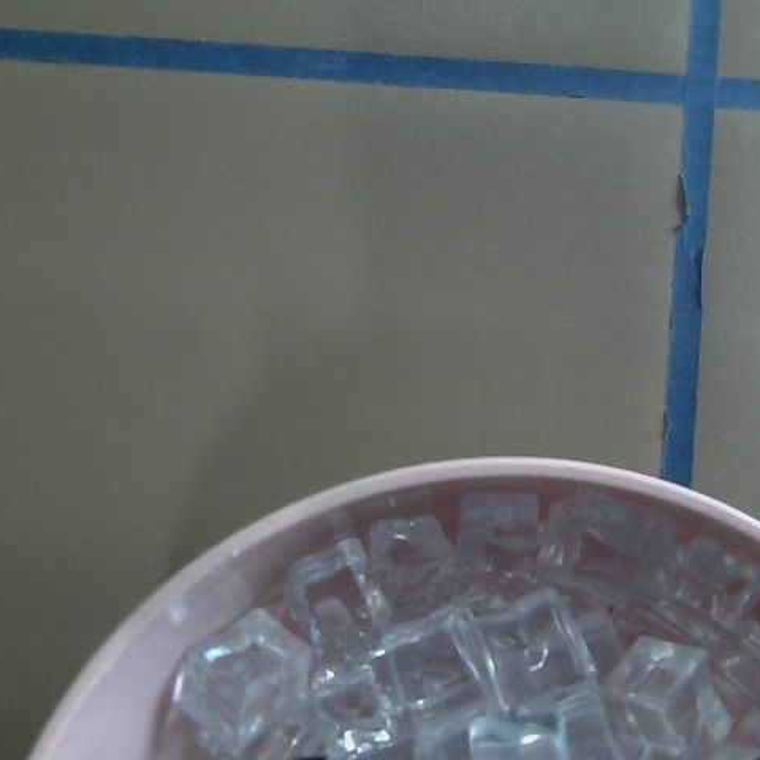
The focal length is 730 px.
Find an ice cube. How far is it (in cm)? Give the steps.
Position in the image: (243, 681)
Opposite edges: (219, 634), (273, 728)
Size in the image = √((273 − 219)² + (728 − 634)²) = 108 px
True size ≈ 2.7 cm
Distance from the camera = focal length × true size / size in the image = 730 × 2.7 / 108 = 18.3 cm
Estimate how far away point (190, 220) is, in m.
0.240
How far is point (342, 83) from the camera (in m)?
0.241
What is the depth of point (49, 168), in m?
0.240
